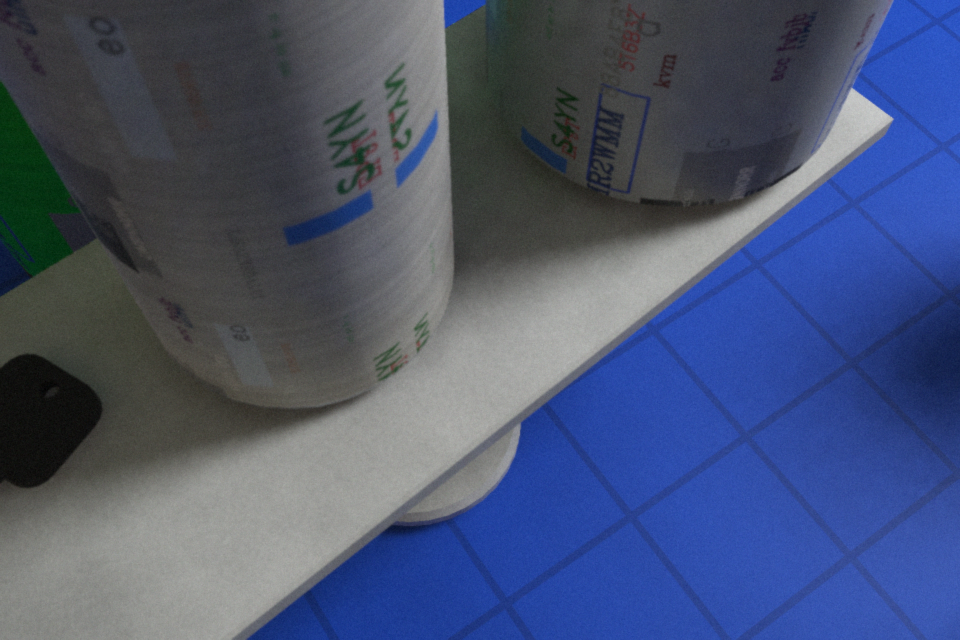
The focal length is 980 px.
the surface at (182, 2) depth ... 105 mm
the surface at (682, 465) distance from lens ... 297 mm
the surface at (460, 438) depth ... 199 mm
